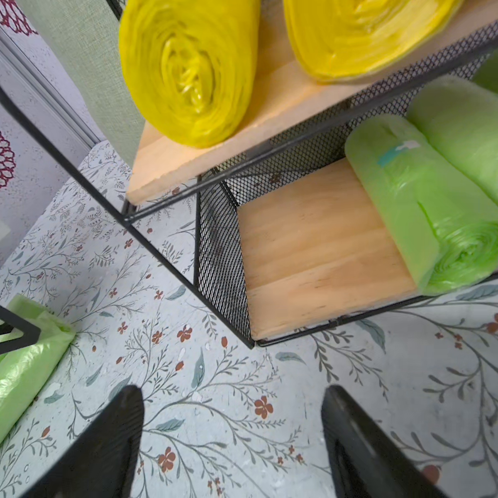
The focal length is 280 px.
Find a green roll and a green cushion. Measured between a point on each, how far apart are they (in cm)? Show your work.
Green roll: pixel (452, 232), depth ~ 15.2 cm
Green cushion: pixel (75, 25), depth ~ 28.8 cm
Offset across the image ~ 34.9 cm
Depth offset = 28.8 - 15.2 = 13.6 cm
Total distance = sqrt(offset across the image**2 + depth offset**2) = sqrt(34.9**2 + 13.6**2) = 37.5 cm
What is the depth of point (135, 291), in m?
0.355
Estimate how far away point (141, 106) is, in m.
0.101
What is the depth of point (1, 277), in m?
0.579
